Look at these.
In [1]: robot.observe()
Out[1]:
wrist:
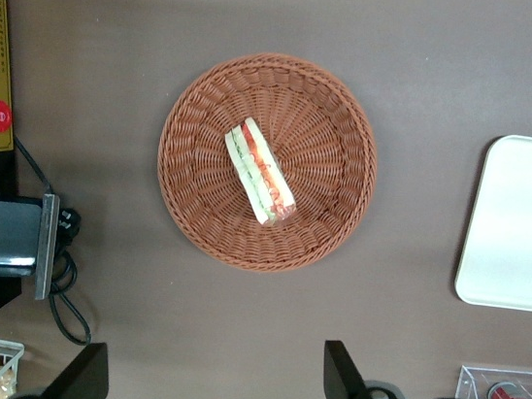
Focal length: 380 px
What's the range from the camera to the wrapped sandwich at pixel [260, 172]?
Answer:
46.5 cm
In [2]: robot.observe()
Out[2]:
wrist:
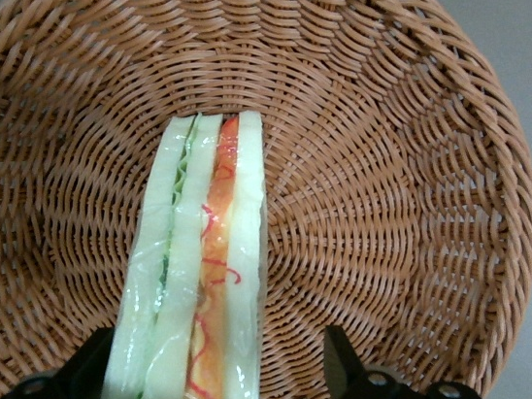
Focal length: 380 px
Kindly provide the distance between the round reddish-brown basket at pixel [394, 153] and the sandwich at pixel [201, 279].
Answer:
13.4 cm
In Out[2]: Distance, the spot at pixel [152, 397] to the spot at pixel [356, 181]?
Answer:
14.7 cm
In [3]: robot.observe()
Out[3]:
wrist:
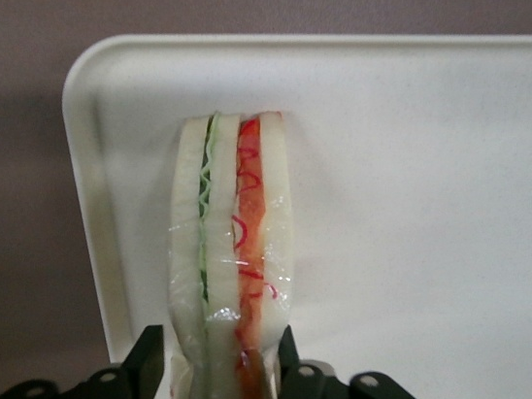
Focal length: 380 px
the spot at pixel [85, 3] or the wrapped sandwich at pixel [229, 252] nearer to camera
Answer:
The wrapped sandwich at pixel [229, 252]
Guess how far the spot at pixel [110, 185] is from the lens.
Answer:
19.8 cm
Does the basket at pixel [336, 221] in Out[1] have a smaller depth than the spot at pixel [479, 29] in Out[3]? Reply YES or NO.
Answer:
NO
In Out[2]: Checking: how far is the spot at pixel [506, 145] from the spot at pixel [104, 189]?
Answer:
20.5 cm
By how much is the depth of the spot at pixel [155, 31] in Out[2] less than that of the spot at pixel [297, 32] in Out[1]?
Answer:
32.9 cm
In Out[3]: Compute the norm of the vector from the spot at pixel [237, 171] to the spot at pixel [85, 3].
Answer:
11.0 cm
